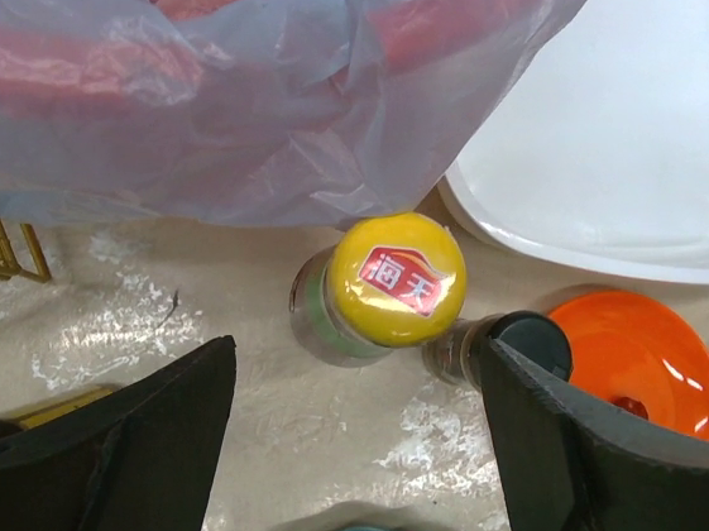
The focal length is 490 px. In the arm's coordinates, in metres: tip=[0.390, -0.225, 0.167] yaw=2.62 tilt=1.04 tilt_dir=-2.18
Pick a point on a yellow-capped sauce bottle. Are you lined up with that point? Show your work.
Yellow-capped sauce bottle: pixel (379, 292)
Spot straight below the gripper: (356, 349)
Gap right in the picture ≈ 0.000 m
Gap up in the picture ≈ 0.012 m
Picture right, in the arm's axes = (cos(yaw), sin(yaw)) = (cos(2.62), sin(2.62)) = (-0.867, 0.498)
Picture up, in the arm's axes = (-sin(yaw), cos(yaw)) = (-0.498, -0.867)
Move = gap right × picture right + gap up × picture up = 0.000 × (-0.867, 0.498) + 0.012 × (-0.498, -0.867) = (-0.006, -0.010) m
Goal = tip + move = (0.390, -0.225) + (-0.006, -0.010) = (0.384, -0.235) m
Length of the move = √((-0.006)² + (-0.010)²) = 0.012 m
Lined up (within 0.02 m)? 0.012 < 0.02, so yes
